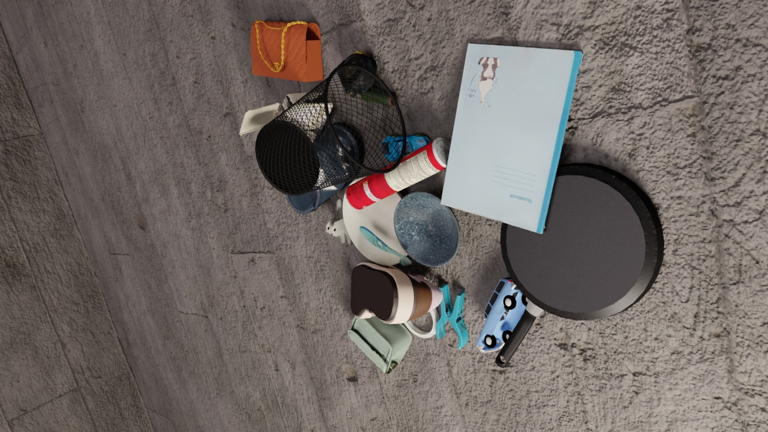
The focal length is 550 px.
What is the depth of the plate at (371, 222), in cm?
107.3
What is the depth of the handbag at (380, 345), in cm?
117.5
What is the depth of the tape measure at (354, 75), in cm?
97.4
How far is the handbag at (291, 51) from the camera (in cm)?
109.5
